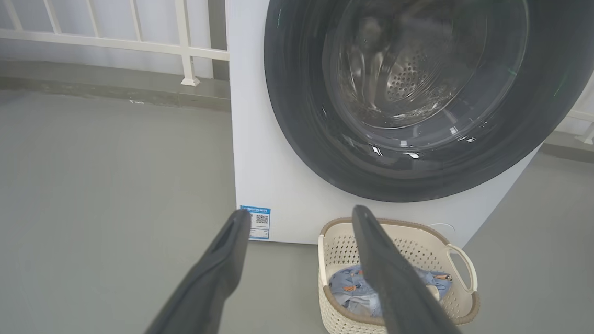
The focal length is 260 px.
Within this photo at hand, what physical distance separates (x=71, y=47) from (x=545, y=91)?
171.0cm

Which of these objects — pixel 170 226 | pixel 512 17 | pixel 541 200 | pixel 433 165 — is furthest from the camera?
pixel 541 200

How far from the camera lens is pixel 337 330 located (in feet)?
1.418

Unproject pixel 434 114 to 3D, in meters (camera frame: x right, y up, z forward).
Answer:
(0.252, 0.095, 0.461)

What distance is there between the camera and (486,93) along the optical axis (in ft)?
1.380

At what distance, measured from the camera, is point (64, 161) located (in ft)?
2.596

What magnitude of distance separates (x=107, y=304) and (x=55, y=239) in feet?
0.745

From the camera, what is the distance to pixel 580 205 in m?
0.931

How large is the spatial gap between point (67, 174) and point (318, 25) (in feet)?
2.674

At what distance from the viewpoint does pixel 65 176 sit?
0.739 metres

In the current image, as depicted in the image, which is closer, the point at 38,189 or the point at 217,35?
the point at 38,189

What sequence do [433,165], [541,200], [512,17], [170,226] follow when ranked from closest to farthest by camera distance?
[512,17]
[433,165]
[170,226]
[541,200]

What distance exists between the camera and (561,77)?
348 millimetres

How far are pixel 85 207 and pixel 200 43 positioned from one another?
0.826 m

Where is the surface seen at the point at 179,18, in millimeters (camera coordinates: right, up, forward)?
(-481, 609, 1066)

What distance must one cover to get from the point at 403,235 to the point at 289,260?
10.41 inches

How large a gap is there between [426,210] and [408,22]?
38.2 cm

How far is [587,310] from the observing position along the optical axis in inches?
22.11

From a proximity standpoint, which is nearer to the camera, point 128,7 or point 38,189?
point 38,189

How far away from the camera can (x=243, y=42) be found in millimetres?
372

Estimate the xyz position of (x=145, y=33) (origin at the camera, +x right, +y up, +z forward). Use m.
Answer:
(-0.656, 0.577, 1.130)

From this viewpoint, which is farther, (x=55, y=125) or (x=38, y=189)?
(x=55, y=125)

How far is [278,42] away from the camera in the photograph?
1.130 ft
